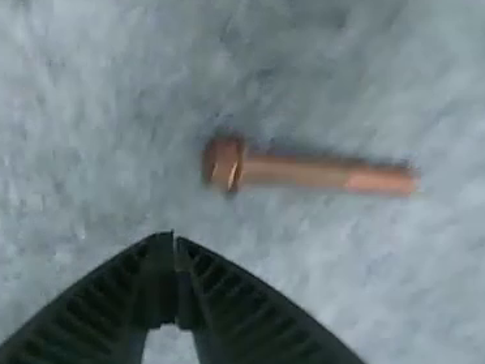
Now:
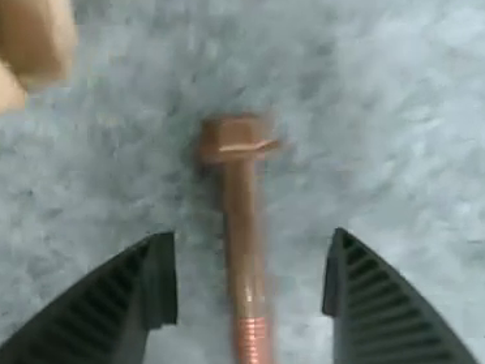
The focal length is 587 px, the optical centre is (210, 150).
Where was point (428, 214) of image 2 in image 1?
out of view
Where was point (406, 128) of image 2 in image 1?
out of view
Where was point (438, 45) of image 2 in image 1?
out of view
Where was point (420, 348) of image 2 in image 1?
on the gripper
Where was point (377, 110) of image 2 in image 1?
out of view
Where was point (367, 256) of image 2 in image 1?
on the gripper
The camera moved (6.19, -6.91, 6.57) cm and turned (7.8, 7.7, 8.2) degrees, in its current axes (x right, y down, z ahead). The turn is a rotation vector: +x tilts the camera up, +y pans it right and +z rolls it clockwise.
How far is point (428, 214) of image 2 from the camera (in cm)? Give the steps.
In image 1: out of view, so can't triangulate
Depth ≈ 17.2 cm
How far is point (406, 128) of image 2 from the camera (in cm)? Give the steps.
In image 1: out of view, so can't triangulate
Depth ≈ 16.8 cm
